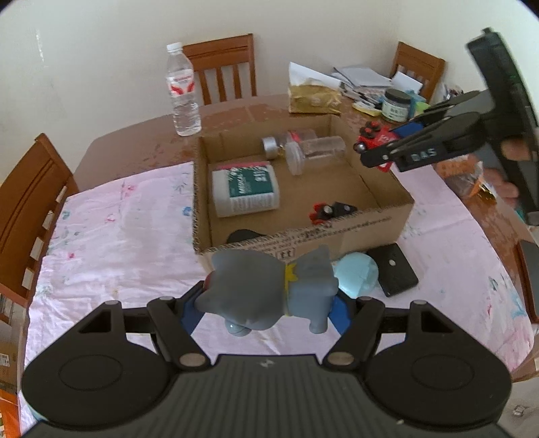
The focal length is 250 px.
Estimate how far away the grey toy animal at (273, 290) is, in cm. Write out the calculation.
Physical size ~ 6.6 cm
Opposite edges: (202, 293), (337, 289)
Size in pixels = sqrt((337 - 202)**2 + (293 - 289)**2) = 135 px
Depth = focal length * physical size / size in pixels = 250 * 6.6 / 135 = 12.2 cm
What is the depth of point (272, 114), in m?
0.578
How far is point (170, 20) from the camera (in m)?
0.823
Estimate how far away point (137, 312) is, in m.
0.087
